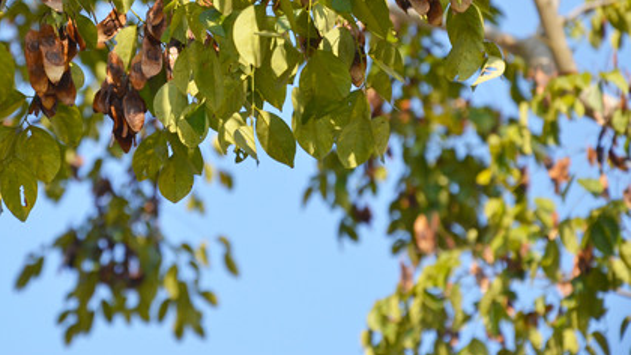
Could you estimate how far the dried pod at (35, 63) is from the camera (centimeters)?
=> Roughly 154 cm
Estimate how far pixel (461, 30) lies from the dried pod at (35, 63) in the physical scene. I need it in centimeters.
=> Roughly 42 cm
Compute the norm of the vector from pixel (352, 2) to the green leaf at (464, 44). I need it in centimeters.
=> Roughly 13 cm
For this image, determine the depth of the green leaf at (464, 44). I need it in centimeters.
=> Roughly 148 cm
